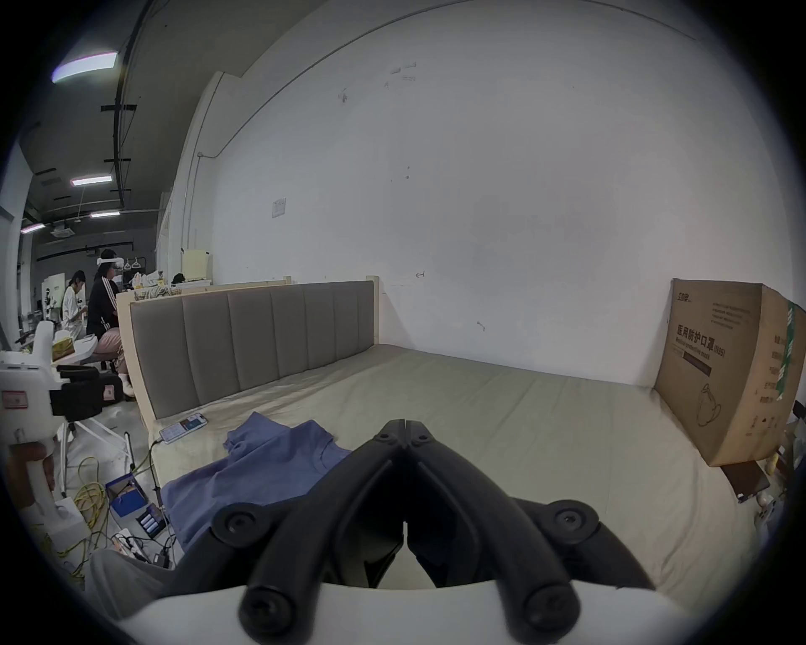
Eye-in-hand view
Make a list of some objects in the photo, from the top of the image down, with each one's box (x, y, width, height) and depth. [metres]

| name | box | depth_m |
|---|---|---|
| gray upholstered headboard | [130, 280, 245, 139] | 0.541 |
| blue shirt | [162, 412, 188, 138] | 0.390 |

